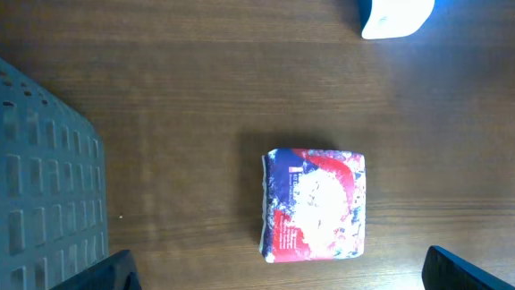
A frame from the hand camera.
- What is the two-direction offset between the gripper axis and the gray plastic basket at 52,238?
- left by 18.4 cm, down by 8.4 cm
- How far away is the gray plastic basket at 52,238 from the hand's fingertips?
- 22.9 cm
